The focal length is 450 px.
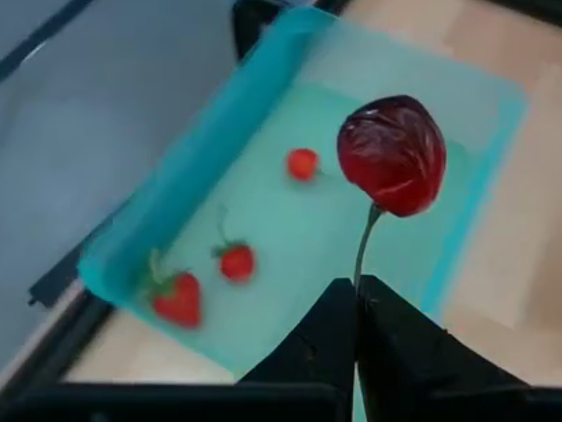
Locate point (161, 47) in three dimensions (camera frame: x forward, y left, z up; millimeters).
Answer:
(1621, 419, 578)

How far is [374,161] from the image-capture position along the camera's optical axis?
99 millimetres

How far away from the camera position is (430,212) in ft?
1.067

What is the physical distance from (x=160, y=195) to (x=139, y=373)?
11.1cm

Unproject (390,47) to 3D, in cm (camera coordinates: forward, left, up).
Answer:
(33.0, -8.2, 12.2)

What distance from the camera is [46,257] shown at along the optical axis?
1259mm

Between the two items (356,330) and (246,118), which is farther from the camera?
(246,118)

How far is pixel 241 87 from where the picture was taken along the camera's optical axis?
1.057ft

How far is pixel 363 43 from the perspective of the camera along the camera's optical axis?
34.0cm

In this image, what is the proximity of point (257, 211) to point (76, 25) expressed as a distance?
66.54 inches

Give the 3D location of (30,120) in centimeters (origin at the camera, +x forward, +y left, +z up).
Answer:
(148.9, 79.8, 29.0)

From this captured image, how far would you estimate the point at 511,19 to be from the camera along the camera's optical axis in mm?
417

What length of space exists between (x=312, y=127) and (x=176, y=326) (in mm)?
185

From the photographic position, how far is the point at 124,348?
0.286 meters

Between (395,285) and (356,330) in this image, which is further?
(395,285)

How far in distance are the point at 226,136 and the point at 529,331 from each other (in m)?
0.249

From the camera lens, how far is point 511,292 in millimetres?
294

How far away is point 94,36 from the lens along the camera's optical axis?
166.4 cm

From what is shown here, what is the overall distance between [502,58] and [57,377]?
1.415ft

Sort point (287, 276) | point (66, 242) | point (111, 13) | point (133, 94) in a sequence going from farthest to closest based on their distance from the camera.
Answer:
1. point (111, 13)
2. point (133, 94)
3. point (66, 242)
4. point (287, 276)

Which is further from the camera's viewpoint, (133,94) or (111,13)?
(111,13)

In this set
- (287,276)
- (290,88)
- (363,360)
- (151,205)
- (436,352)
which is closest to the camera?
(436,352)

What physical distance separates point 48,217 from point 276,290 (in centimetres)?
121.0
